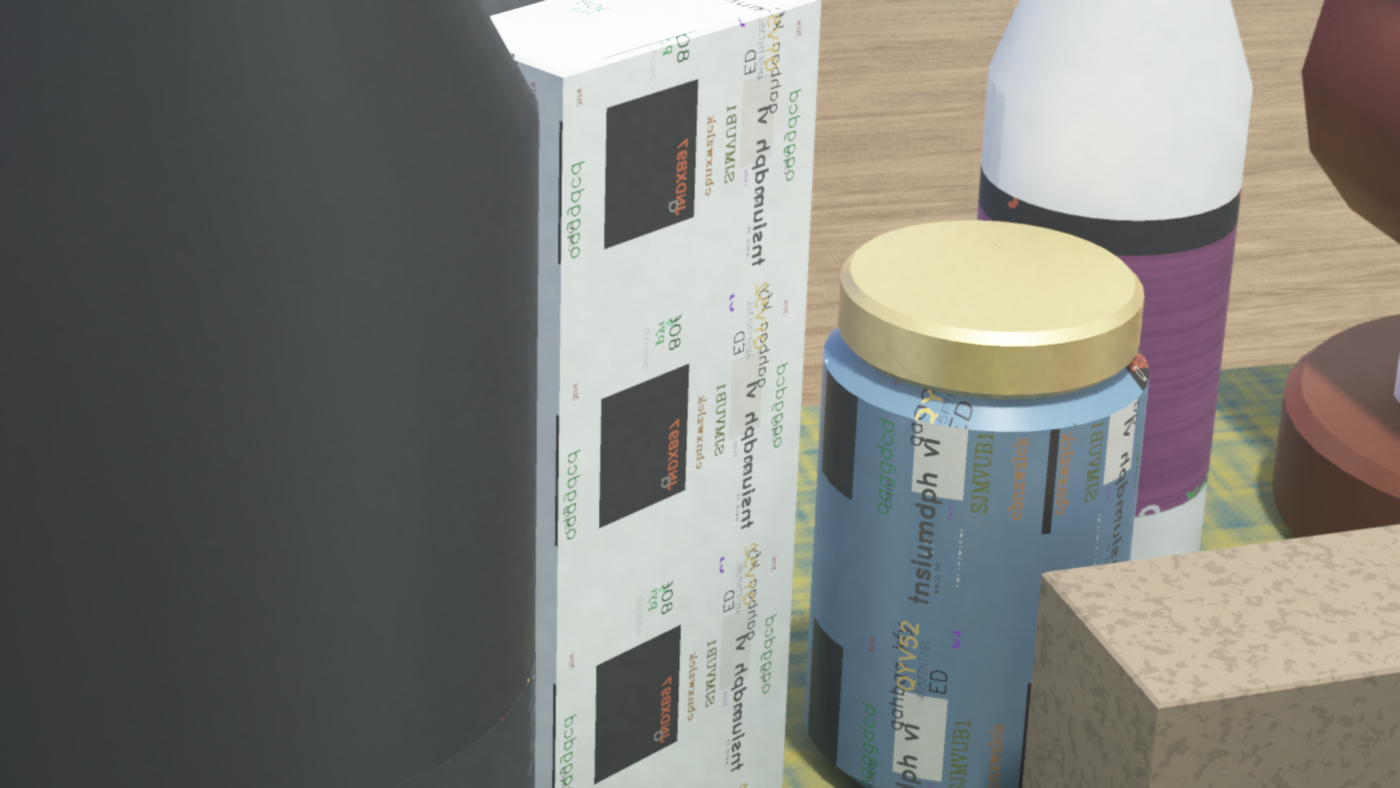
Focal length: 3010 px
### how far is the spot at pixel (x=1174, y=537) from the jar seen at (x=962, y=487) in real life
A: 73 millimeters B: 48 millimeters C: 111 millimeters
C

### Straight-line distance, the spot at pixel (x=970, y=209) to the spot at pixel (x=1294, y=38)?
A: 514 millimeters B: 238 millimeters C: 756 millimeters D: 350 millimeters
C

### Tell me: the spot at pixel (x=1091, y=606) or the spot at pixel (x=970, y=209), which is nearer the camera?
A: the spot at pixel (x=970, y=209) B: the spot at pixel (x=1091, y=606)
B

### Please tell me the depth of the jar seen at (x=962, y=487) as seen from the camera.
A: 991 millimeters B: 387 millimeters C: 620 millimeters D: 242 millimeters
C

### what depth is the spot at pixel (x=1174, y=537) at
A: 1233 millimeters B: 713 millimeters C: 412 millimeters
B

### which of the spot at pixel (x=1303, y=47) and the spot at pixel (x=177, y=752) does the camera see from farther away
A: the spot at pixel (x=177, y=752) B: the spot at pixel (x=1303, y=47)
B

